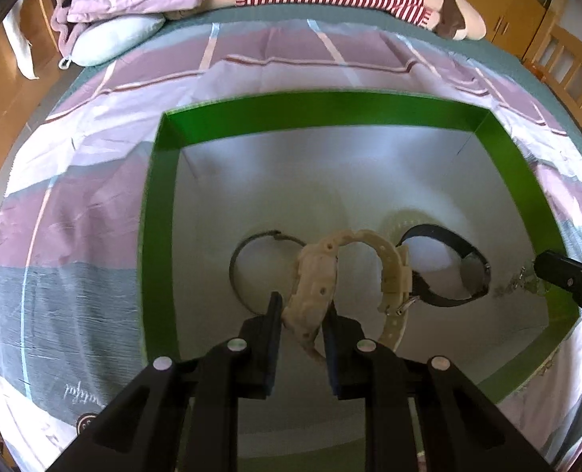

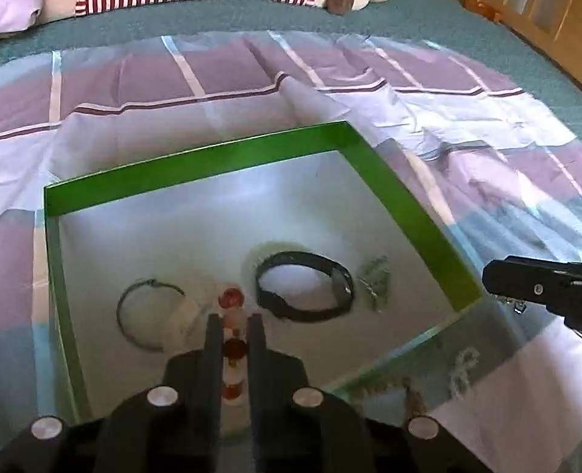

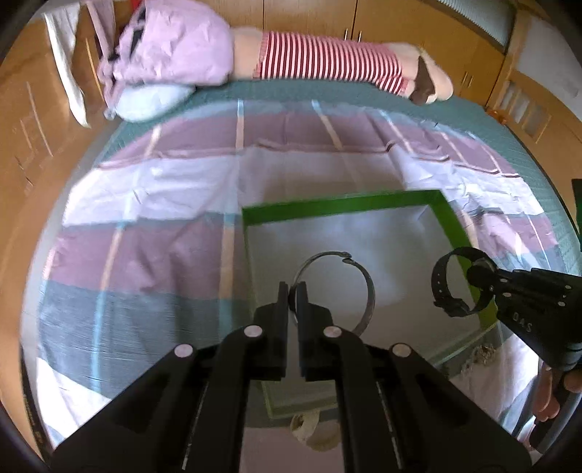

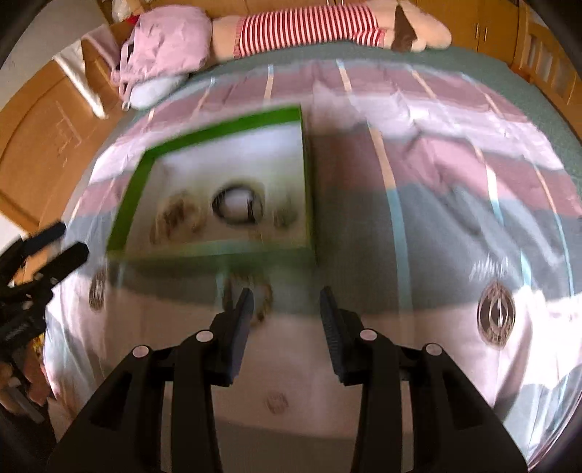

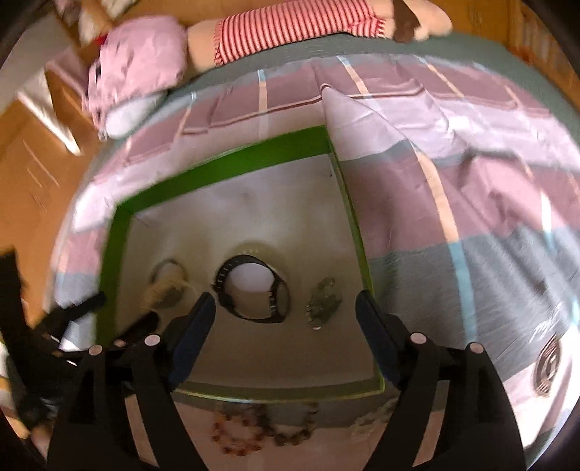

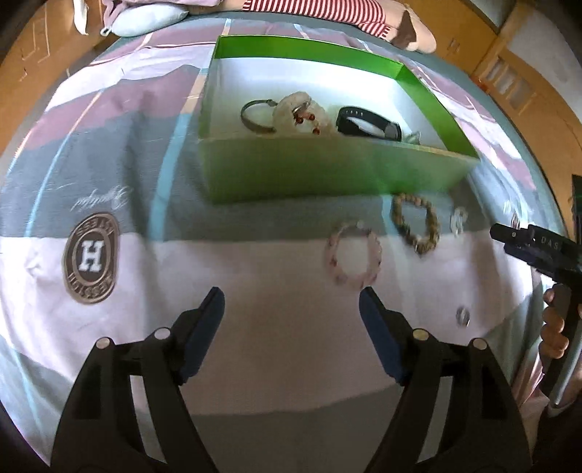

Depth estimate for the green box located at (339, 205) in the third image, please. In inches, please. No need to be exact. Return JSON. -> {"estimate_in": 10}
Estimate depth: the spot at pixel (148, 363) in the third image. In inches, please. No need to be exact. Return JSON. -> {"estimate_in": 8}
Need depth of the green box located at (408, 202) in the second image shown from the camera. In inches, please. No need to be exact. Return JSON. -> {"estimate_in": 12}
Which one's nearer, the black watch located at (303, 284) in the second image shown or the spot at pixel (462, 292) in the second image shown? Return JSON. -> {"estimate": "spot at pixel (462, 292) in the second image shown"}
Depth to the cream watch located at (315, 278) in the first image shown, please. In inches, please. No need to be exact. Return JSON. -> {"estimate_in": 4}
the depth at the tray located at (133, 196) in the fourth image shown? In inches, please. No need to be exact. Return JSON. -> {"estimate_in": 11}
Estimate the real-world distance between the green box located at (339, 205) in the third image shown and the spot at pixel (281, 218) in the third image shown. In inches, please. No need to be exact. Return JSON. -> {"estimate_in": 3}
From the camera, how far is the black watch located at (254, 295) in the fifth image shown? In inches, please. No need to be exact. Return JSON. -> {"estimate_in": 8}
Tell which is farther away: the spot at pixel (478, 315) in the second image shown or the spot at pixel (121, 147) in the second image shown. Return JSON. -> {"estimate": "spot at pixel (121, 147) in the second image shown"}
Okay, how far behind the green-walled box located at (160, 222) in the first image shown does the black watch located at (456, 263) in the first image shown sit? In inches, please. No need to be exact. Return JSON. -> {"estimate_in": 2}
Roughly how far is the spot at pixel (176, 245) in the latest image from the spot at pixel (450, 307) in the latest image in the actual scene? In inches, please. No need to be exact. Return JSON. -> {"estimate_in": 10}
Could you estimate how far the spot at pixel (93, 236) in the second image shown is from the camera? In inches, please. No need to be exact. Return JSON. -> {"estimate_in": 11}
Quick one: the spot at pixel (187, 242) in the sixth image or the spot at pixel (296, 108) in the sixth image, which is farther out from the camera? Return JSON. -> {"estimate": "spot at pixel (296, 108) in the sixth image"}
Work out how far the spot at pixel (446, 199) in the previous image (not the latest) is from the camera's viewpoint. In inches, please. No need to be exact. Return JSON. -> {"estimate_in": 7}
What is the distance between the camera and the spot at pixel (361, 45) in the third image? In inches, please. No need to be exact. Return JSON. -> {"estimate_in": 23}
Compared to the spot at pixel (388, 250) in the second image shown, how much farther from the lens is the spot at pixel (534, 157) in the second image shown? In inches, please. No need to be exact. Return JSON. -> {"estimate_in": 8}
